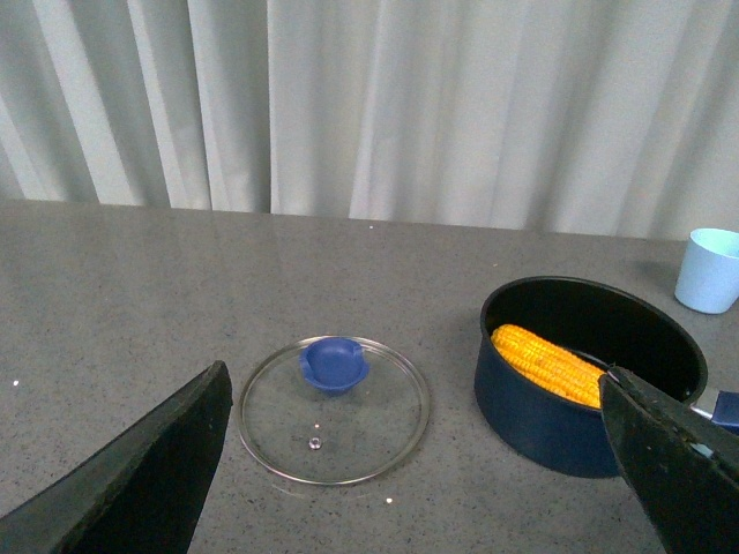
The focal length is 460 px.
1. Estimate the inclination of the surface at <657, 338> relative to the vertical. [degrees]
3
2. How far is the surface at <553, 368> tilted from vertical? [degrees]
85
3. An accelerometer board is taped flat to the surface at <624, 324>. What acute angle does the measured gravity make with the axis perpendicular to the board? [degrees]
88
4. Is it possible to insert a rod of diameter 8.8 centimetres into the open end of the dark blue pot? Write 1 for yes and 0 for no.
1
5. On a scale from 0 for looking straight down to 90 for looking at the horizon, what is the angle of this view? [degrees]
59
